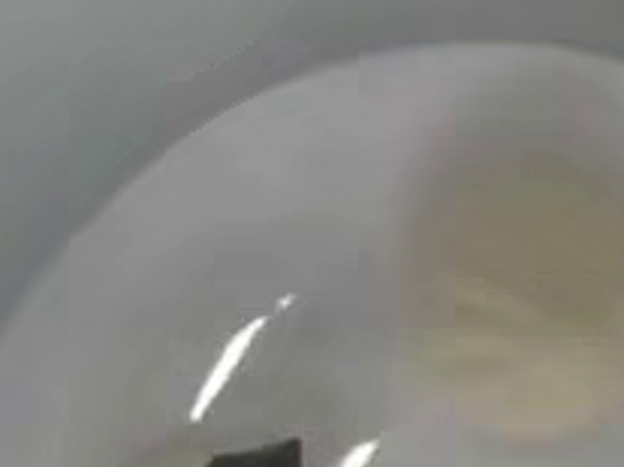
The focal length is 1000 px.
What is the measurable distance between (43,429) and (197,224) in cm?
6.8

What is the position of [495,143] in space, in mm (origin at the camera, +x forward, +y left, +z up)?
(294, -55, 27)

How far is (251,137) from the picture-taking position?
287mm

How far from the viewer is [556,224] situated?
0.983 ft

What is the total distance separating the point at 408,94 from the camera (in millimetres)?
292

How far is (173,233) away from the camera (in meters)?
0.284

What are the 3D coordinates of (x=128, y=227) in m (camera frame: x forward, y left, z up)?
(0.282, 0.049, 0.002)

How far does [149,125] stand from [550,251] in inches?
4.90

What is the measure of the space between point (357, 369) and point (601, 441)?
0.082 m

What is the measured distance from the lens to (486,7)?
0.301 meters

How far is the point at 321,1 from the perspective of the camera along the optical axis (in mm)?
295

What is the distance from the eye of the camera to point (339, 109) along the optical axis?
0.951ft

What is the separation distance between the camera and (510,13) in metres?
0.302

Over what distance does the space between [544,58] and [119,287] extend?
14.1cm

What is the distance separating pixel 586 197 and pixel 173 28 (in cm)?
13.2

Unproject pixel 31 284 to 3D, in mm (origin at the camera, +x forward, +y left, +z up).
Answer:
(286, 75, -14)

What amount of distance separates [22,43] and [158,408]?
107 mm

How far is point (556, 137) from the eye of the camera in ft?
0.968
